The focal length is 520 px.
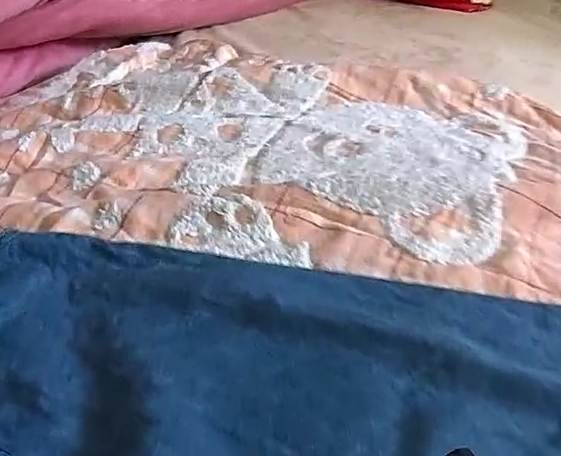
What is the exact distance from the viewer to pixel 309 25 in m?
0.706

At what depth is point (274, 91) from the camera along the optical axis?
45.4 centimetres

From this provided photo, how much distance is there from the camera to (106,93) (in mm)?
453

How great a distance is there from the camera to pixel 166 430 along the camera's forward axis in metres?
0.187

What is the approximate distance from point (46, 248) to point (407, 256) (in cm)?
20.1

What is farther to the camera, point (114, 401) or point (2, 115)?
point (2, 115)

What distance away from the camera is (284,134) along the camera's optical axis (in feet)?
1.331

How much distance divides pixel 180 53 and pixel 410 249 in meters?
0.391

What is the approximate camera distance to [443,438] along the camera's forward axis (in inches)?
7.65

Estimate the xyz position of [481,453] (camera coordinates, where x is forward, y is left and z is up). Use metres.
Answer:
(0.189, -0.087, -0.090)

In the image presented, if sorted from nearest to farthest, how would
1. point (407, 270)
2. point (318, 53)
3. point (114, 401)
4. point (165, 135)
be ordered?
point (114, 401)
point (407, 270)
point (165, 135)
point (318, 53)

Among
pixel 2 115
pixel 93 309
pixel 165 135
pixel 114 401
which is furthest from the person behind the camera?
pixel 2 115

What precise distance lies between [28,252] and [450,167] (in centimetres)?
29.2

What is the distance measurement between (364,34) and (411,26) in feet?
0.348

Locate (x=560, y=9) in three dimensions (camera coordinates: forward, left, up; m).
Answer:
(1.017, -0.672, 0.544)

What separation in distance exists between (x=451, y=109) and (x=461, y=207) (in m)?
0.169

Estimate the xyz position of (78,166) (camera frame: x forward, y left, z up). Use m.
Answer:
(0.359, 0.148, 0.049)

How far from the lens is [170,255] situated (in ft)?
0.862

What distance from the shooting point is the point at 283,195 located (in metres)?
0.324

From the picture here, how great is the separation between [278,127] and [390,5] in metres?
0.569

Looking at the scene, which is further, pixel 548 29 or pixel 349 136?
pixel 548 29

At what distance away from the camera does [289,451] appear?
0.619 feet

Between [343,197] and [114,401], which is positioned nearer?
[114,401]
